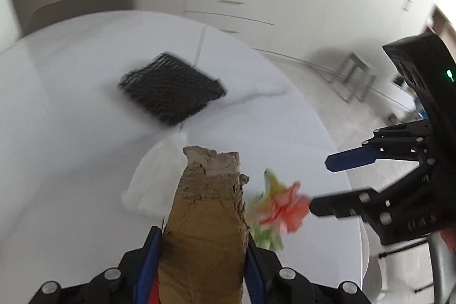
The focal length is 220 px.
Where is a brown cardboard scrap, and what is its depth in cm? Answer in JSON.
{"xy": [202, 256], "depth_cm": 9.6}
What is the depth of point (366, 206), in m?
0.105
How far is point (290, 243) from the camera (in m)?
0.208
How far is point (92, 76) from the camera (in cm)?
31.0
